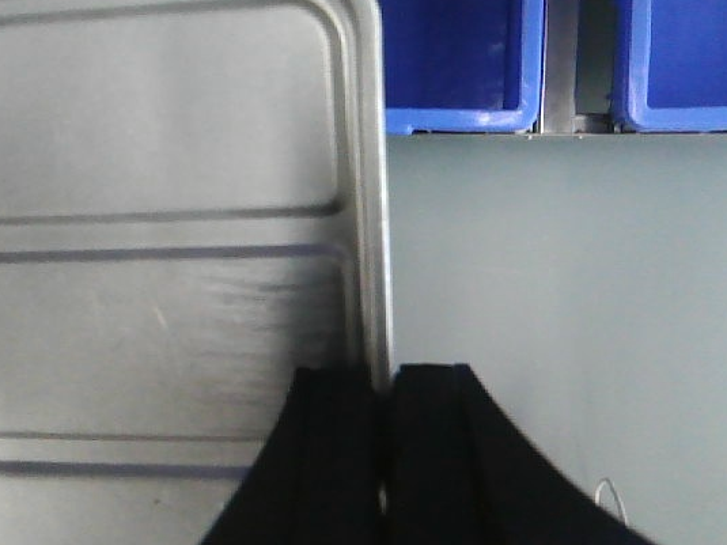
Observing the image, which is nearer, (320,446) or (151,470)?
(320,446)

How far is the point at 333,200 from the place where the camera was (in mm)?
130

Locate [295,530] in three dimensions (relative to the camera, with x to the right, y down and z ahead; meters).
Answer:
(-0.007, 0.028, 0.077)

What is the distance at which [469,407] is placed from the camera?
100mm

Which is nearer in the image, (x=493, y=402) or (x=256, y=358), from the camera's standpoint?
(x=493, y=402)

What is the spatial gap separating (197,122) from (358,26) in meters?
0.037

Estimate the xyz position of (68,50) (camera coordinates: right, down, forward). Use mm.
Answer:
(-57, -43, 130)

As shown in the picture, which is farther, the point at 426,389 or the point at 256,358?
the point at 256,358

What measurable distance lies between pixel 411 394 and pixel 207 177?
0.059m

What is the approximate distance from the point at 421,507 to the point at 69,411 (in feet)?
0.308

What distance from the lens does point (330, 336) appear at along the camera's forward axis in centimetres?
13.6

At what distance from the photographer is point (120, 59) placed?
12.9cm

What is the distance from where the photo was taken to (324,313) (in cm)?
13.5

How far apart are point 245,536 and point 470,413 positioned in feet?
0.122

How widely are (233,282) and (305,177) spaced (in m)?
0.026

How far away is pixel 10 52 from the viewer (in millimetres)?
131

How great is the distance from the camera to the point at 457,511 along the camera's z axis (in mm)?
84

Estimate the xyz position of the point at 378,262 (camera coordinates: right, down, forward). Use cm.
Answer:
(0.3, -0.2, 12.4)

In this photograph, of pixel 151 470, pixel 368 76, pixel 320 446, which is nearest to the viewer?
pixel 320 446

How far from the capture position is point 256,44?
0.125 meters

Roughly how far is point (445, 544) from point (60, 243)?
9.9 cm

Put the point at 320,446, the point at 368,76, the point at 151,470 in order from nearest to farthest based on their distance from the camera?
the point at 320,446, the point at 368,76, the point at 151,470

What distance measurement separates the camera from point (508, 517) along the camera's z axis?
0.246ft
